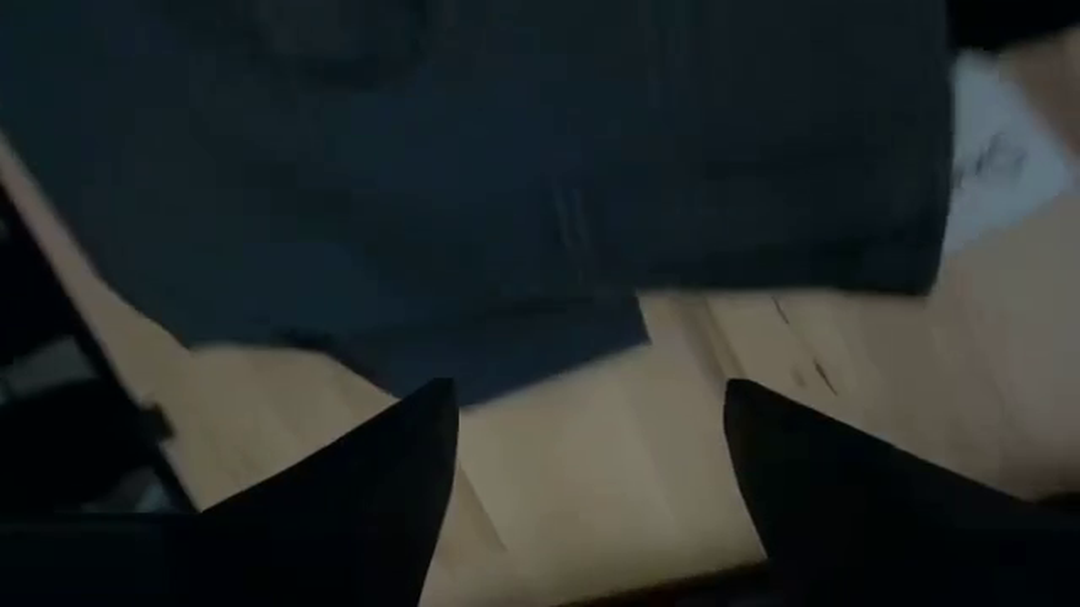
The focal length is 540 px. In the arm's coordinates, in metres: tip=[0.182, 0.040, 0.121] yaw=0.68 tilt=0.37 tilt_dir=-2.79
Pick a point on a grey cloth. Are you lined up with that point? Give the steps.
Grey cloth: at (436, 169)
Spot straight below the gripper: (665, 284)
Error right in the image ≈ -0.099 m
Error up in the image ≈ 0.045 m
Image right, in the arm's axes = (cos(yaw), sin(yaw)) = (cos(0.68), sin(0.68)) = (0.778, 0.629)
Image up, in the arm's axes = (-sin(yaw), cos(yaw)) = (-0.629, 0.778)
Move = error right × image right + error up × image up = -0.099 × (0.778, 0.629) + 0.045 × (-0.629, 0.778) = (-0.105, -0.027) m
Goal = tip + move = (0.182, 0.040) + (-0.105, -0.027) = (0.077, 0.013) m
Distance to move = √((-0.105)² + (-0.027)²) = 0.108 m
Lined up (within 0.02 m)? 0.108 ≥ 0.02, so no
